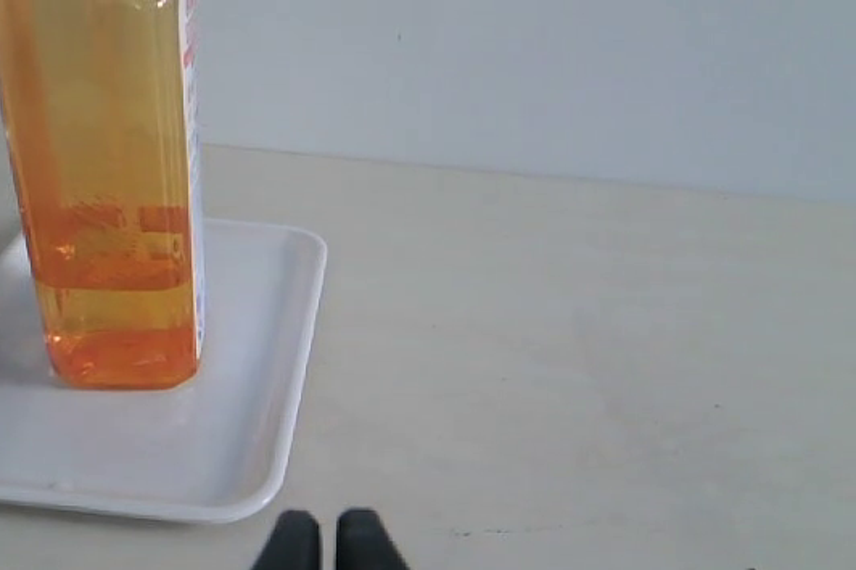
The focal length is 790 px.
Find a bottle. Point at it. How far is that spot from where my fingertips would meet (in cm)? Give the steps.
Where the fingertips would meet: pixel (335, 562), depth ≈ 12.0 cm
Bottle: pixel (92, 73), depth ≈ 30.0 cm
Ahead = object depth - fingertip depth = 30.0 - 12.0 = 18.0 cm
Right of the fingertips ≈ -9.2 cm
Down from the fingertips ≈ -13.6 cm
Straight-line distance = √(ahead² + right² + down²) = √(18.0² + (-9.2)² + (-13.6)²) = 24.4 cm
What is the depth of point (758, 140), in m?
0.602
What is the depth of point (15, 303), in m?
0.450
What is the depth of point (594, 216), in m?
0.583
